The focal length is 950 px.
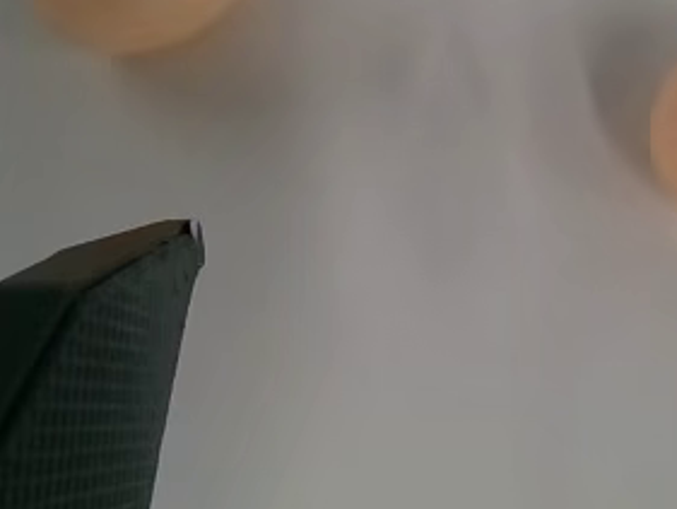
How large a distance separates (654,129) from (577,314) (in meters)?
0.043

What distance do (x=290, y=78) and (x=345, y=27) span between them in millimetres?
19

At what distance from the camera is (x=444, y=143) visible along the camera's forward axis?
0.212m

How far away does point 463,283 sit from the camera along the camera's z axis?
0.199 meters

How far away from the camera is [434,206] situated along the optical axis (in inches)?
8.11

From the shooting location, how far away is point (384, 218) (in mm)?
205

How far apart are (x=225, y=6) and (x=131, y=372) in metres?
0.133

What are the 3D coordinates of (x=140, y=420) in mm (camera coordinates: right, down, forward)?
(-17, 15, 91)

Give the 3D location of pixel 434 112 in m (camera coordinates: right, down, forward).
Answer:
(0.022, -0.032, 0.215)

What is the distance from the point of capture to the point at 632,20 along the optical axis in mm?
224

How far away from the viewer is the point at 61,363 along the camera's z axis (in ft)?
0.239

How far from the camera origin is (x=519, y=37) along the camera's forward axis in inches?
8.77

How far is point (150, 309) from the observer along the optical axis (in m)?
0.092

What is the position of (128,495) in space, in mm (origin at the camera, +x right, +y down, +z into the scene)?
(-18, 20, 87)

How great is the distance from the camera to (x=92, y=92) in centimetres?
21.8

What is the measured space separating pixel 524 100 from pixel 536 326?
55mm
